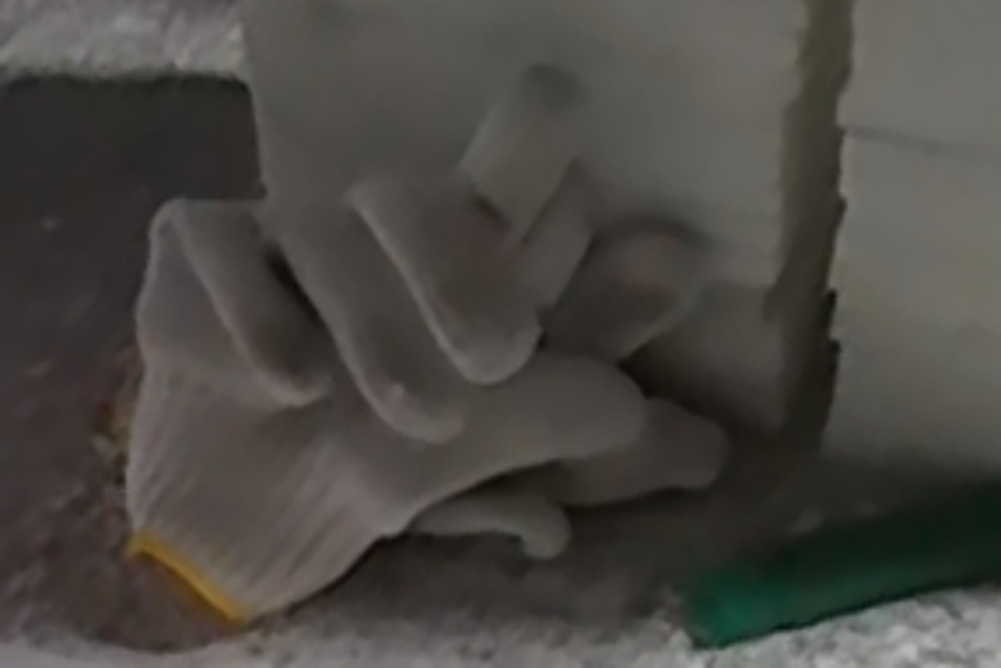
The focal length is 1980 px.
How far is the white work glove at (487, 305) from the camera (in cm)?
53.2
